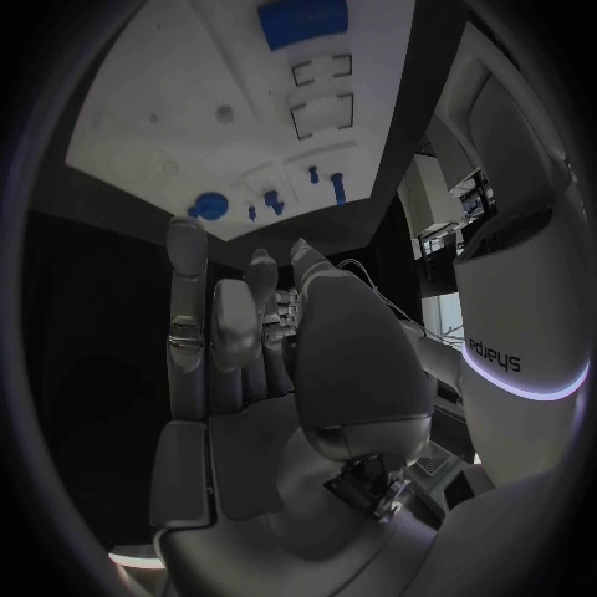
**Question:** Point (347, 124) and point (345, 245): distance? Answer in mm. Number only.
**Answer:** 527

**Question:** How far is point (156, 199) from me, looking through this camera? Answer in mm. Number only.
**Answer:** 206

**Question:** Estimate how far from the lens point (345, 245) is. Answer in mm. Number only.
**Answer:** 656

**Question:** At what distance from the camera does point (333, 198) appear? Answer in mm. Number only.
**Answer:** 324

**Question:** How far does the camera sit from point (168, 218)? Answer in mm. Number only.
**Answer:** 262

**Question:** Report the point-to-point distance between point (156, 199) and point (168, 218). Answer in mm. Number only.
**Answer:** 58

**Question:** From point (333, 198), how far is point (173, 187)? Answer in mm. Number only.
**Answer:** 298

